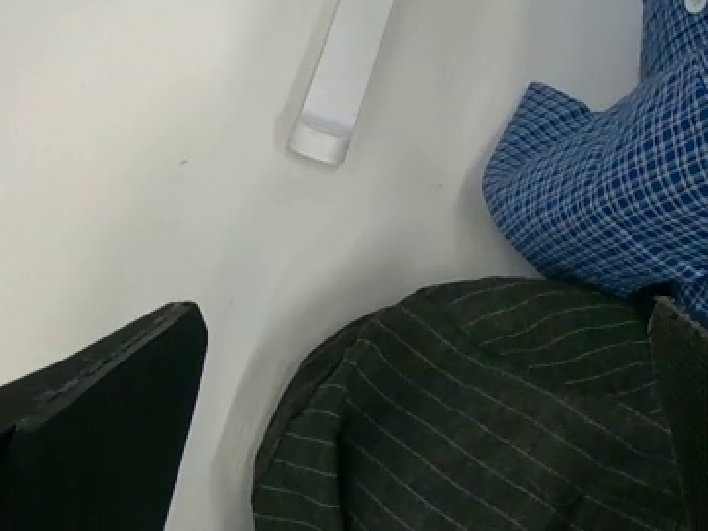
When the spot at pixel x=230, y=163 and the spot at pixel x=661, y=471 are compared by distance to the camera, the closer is the spot at pixel x=661, y=471.
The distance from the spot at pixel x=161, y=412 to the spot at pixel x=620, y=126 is 20.7 centimeters.
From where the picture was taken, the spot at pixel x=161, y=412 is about 13.1 centimeters away.
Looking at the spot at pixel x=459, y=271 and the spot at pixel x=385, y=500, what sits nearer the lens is the spot at pixel x=385, y=500.
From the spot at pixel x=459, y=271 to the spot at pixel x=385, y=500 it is 15.1 centimeters.
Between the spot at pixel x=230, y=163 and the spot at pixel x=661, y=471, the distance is 25.7 centimeters.
